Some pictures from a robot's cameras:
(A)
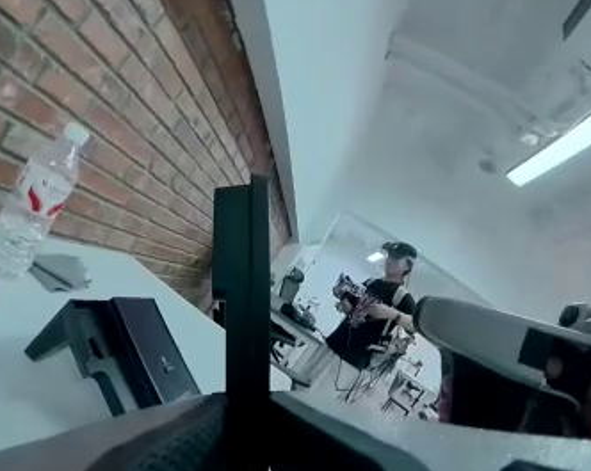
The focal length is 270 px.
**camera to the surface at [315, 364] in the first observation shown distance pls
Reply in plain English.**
The estimated depth of the surface at [315, 364] in the first observation shown from the camera is 1705 millimetres.

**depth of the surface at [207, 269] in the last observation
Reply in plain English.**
From the lens, the surface at [207, 269] in the last observation is about 1433 millimetres away.

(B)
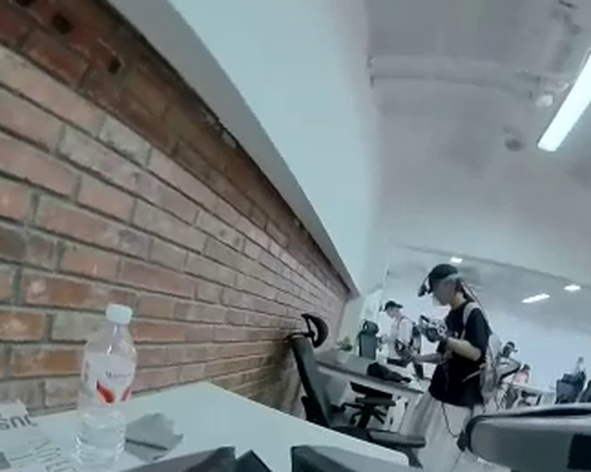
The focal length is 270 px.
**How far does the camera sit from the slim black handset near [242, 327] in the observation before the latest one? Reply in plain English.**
The slim black handset near [242, 327] in the observation before the latest one is at a depth of 95 millimetres.

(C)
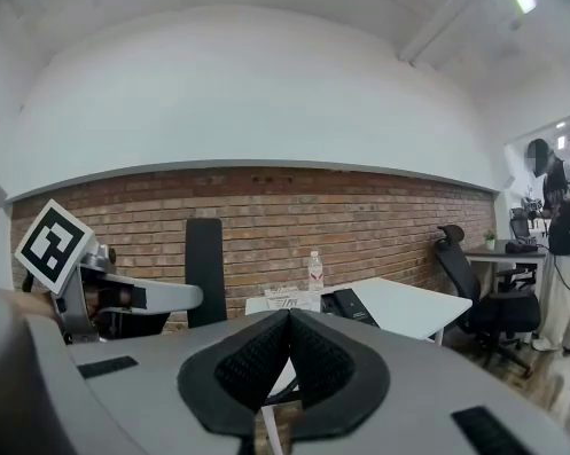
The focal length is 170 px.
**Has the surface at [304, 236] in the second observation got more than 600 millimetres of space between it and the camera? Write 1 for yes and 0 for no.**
1

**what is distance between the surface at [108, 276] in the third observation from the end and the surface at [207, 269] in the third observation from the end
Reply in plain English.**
From the surface at [108, 276] in the third observation from the end to the surface at [207, 269] in the third observation from the end it is 960 millimetres.

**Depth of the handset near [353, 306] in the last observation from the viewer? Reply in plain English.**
The handset near [353, 306] in the last observation is at a depth of 504 millimetres.

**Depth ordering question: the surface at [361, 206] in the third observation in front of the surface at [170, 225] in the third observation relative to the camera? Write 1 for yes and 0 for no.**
0

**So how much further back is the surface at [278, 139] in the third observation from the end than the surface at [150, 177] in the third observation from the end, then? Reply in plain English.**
Relative to the camera, the surface at [278, 139] in the third observation from the end is deeper than the surface at [150, 177] in the third observation from the end by 459 millimetres.

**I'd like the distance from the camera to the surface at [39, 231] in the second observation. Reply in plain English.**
The distance from the camera to the surface at [39, 231] in the second observation comes out to 324 millimetres.

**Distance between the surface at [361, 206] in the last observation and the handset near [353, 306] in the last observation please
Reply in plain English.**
Going straight from the surface at [361, 206] in the last observation to the handset near [353, 306] in the last observation covers 714 millimetres.

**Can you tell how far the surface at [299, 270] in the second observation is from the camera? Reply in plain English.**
The z-distance from the camera to the surface at [299, 270] in the second observation is 1466 millimetres.

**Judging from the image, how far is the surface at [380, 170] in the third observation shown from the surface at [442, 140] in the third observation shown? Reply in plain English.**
Measured in 3D, the distance from the surface at [380, 170] in the third observation shown to the surface at [442, 140] in the third observation shown is 900 millimetres.

